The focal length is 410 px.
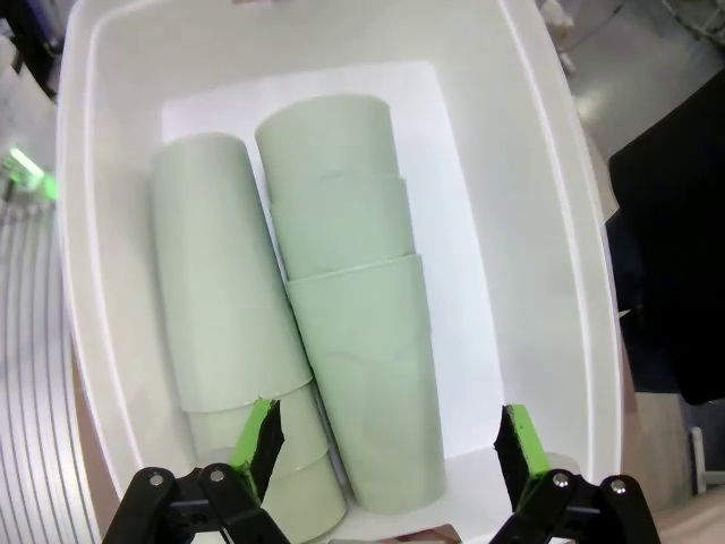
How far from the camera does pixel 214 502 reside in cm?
8.7

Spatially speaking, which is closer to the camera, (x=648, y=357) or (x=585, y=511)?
(x=585, y=511)

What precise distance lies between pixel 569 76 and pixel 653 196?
1.901m

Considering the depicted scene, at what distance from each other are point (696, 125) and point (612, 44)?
2582 mm

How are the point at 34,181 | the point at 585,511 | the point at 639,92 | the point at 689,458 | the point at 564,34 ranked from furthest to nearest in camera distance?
the point at 639,92 > the point at 564,34 > the point at 689,458 > the point at 34,181 > the point at 585,511

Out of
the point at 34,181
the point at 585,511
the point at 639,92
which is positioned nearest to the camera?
the point at 585,511

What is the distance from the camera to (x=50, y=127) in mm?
477

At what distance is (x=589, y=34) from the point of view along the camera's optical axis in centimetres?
201.9

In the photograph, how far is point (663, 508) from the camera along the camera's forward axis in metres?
1.201

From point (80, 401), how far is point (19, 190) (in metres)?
0.426

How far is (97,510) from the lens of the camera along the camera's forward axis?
298 millimetres

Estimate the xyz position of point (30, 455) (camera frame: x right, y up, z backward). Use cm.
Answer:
(-48.2, -24.2, -41.0)

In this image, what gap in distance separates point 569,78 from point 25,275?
95.03 inches

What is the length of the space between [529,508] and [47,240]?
69.0 cm

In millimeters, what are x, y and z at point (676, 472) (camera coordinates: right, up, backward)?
(1358, -796, -1252)

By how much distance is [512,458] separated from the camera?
107 mm

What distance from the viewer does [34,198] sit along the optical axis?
0.501 m

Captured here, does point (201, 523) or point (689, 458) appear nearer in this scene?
point (201, 523)

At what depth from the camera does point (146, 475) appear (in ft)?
0.293

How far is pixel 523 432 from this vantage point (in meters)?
0.108

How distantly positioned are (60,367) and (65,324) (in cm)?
6.2

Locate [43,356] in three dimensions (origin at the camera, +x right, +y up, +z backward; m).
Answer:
(-0.462, -0.099, -0.454)
